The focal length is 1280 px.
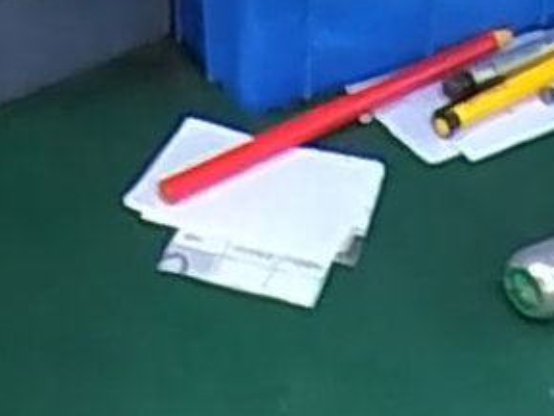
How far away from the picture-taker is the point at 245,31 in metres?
0.485

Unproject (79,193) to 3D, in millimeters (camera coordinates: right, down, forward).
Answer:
(-70, -5, 452)

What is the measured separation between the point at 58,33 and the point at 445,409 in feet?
0.701

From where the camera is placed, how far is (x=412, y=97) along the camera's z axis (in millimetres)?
489

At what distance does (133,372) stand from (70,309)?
0.034m

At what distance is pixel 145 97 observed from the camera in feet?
1.620

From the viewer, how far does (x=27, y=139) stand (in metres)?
0.485

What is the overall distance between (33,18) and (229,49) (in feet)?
0.248

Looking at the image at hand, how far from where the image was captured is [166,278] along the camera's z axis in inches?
16.70

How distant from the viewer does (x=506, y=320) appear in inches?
16.09

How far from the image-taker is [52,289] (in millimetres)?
417

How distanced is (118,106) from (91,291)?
0.096m

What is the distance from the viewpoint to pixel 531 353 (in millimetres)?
398

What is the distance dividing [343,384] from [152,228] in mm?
92

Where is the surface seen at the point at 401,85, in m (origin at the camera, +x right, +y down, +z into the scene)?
(0.047, -0.047, 0.487)

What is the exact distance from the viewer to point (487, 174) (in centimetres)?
47.0

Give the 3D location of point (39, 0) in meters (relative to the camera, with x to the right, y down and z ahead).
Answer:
(-0.087, -0.076, 0.469)
